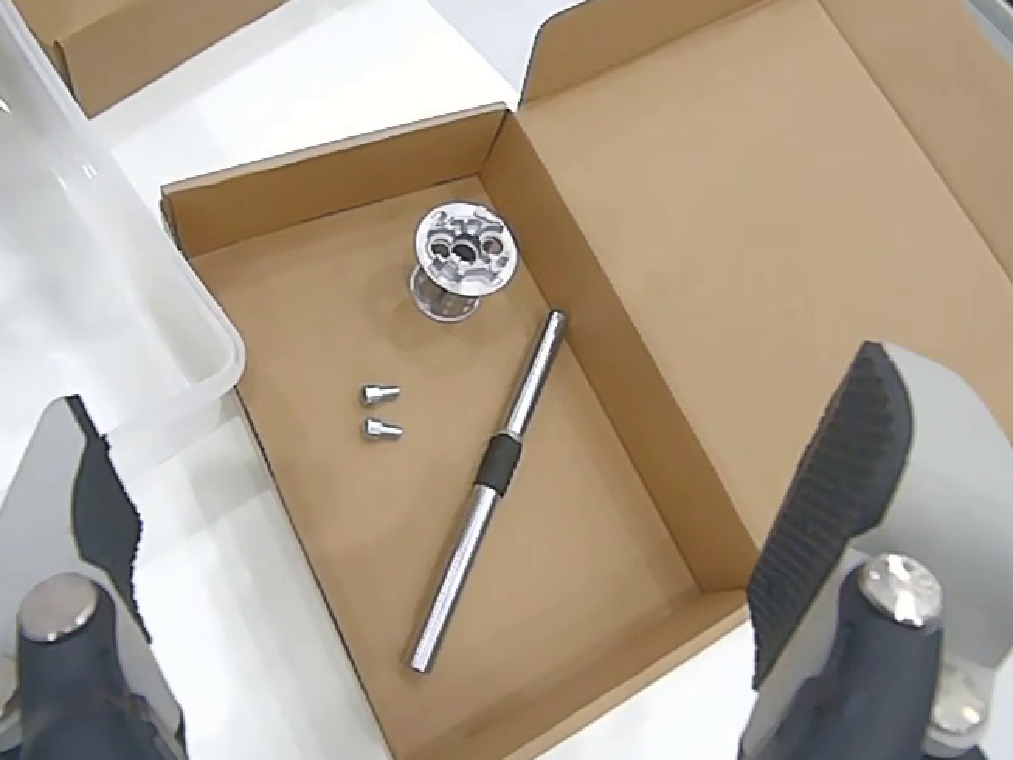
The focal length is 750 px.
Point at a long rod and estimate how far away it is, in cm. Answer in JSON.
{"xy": [500, 455], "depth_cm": 41.2}
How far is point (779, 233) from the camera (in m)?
0.436
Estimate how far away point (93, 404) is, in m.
0.383
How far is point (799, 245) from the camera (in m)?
0.434
